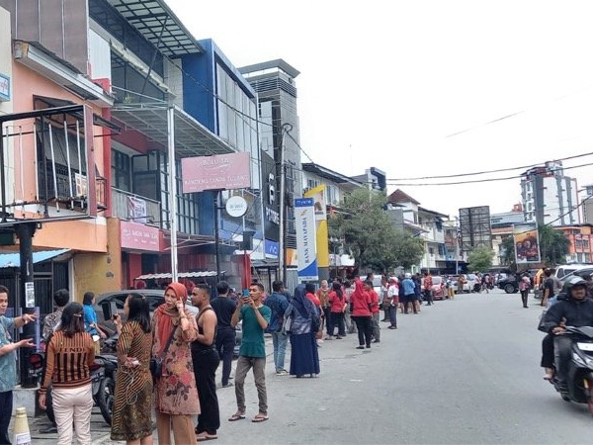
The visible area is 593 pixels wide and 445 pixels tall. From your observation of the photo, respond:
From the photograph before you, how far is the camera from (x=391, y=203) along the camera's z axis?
220 feet

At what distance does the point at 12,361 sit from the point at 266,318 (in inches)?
146

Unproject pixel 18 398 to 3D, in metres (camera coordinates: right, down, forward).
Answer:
(-3.62, 2.29, 8.32)

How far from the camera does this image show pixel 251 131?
33.3 meters

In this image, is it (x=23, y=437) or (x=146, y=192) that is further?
(x=146, y=192)

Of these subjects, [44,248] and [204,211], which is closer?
[44,248]

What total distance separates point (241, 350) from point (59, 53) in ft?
41.7

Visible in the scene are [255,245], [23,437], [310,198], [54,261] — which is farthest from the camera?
[255,245]

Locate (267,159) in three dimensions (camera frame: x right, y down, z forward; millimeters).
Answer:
(-1690, -3633, 37111)

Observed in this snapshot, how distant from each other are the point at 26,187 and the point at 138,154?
8.87 meters

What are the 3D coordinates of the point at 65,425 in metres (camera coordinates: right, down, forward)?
(-2.01, 1.77, 5.56)

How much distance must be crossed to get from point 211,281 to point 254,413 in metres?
14.3

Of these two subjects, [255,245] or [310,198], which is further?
[255,245]

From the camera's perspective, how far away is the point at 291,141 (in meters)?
40.3

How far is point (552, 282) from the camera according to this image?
787 inches

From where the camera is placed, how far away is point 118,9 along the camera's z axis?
22.5 metres

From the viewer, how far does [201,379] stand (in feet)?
22.1

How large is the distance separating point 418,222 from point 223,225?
49.3 metres

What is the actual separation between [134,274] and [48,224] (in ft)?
21.8

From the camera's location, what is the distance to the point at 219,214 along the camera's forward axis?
27.5 m

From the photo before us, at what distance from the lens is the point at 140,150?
22933 millimetres

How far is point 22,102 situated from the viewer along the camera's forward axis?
1496 cm

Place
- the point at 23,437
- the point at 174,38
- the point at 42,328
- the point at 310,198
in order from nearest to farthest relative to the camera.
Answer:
the point at 23,437, the point at 42,328, the point at 310,198, the point at 174,38
